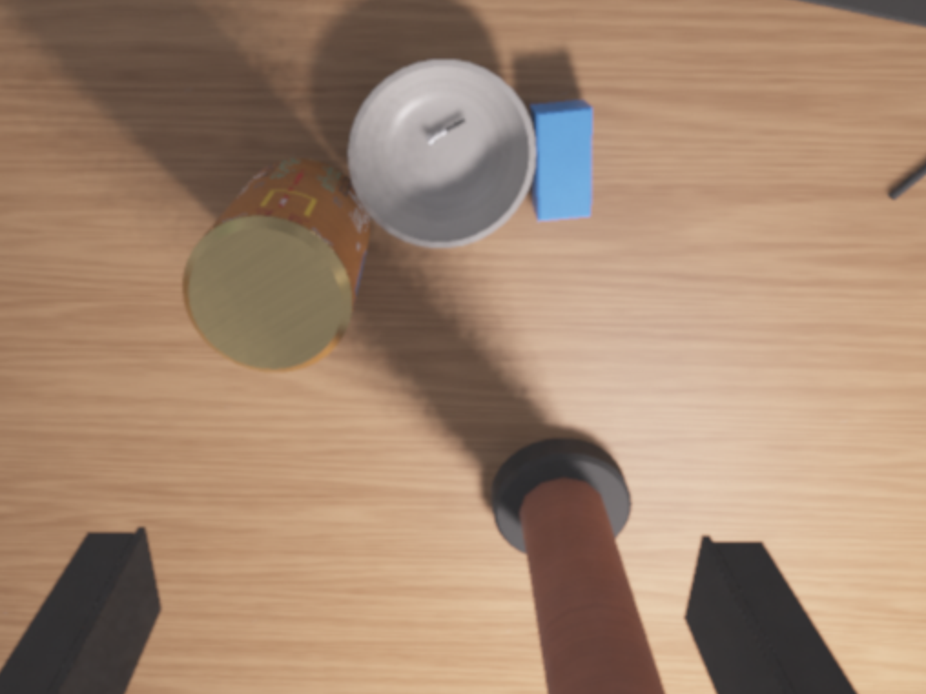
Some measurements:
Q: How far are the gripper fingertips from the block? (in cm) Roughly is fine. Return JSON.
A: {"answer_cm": 29}
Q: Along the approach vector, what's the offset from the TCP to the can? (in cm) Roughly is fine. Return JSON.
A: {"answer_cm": 20}
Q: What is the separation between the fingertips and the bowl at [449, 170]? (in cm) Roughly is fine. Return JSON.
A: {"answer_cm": 31}
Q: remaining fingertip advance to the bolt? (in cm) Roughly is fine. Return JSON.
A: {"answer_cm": 30}
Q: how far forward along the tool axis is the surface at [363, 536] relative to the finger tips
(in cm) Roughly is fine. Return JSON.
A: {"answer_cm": 32}
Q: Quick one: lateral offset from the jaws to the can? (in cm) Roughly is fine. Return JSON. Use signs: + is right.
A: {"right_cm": -6}
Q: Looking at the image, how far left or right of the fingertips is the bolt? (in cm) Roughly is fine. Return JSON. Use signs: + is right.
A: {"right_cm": 1}
